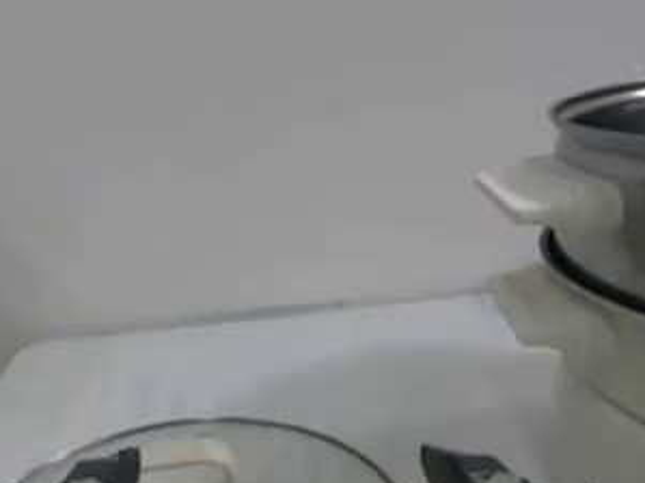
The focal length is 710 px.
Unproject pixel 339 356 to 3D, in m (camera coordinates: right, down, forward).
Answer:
(0.014, 0.103, 0.628)

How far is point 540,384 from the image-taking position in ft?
1.842

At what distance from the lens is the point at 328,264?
0.729 meters

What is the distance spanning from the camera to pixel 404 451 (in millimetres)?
487

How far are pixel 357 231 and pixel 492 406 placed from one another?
0.246 m

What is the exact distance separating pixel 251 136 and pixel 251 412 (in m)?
0.274

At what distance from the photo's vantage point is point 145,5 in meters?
0.647

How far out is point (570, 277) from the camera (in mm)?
353

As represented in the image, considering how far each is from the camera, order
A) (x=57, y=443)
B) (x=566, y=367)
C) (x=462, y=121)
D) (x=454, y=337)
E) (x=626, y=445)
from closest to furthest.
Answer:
(x=626, y=445), (x=566, y=367), (x=57, y=443), (x=454, y=337), (x=462, y=121)

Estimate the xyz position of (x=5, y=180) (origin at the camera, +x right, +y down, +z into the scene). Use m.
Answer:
(-0.314, -0.061, 0.676)

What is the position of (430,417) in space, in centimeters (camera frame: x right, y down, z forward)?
(7.8, 13.0, 52.5)

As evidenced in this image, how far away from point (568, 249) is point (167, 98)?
0.431m

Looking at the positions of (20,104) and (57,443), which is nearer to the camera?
(57,443)

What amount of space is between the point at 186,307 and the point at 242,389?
0.168m

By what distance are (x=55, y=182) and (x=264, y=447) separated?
0.357m

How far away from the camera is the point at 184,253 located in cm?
71.1

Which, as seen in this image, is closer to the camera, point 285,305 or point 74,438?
point 74,438

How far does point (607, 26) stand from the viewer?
688mm

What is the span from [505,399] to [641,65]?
35.8 cm

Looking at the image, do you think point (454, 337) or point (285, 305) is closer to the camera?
point (454, 337)

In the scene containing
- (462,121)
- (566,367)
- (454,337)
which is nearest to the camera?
(566,367)

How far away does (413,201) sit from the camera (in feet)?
2.360

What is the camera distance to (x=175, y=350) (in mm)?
667
